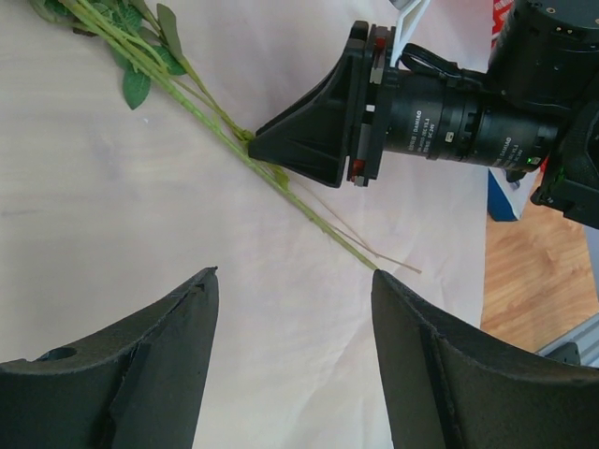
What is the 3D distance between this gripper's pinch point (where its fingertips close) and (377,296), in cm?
3.2

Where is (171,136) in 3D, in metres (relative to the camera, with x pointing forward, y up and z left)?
(0.302, 0.066, 0.096)

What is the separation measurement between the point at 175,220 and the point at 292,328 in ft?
0.43

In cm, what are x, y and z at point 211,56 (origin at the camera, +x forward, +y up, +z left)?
(33.1, 13.7, 7.2)

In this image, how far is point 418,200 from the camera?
1.517ft

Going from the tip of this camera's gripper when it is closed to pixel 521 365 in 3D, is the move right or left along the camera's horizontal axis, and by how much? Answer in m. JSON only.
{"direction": "right", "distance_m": 0.040}

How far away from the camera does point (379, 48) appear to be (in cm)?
24.4

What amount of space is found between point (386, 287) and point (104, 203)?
21.5cm

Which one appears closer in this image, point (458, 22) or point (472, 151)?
point (472, 151)

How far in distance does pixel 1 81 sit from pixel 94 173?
74mm

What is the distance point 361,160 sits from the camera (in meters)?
0.28

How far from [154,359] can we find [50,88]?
0.25 metres

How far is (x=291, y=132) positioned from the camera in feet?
0.96

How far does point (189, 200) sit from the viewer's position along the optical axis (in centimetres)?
30.3

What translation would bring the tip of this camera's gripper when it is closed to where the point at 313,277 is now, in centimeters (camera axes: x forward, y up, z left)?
(21.1, -2.8, -1.4)

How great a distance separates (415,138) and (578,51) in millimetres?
96

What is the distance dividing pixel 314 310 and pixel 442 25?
1.229ft

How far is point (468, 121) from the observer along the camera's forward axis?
253 mm

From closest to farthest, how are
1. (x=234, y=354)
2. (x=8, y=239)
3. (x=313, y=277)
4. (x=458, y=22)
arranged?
(x=8, y=239), (x=234, y=354), (x=313, y=277), (x=458, y=22)

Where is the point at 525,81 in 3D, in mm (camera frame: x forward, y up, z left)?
(217, 77, -121)

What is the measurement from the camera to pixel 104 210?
26.8cm

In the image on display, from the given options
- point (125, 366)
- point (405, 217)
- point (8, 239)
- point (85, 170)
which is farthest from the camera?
point (405, 217)

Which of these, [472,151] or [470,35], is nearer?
[472,151]

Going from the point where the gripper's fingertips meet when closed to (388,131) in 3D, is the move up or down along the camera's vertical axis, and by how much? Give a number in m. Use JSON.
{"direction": "up", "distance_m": 0.079}

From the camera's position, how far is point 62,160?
25.7 cm

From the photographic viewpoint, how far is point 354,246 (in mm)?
394

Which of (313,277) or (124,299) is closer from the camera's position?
(124,299)
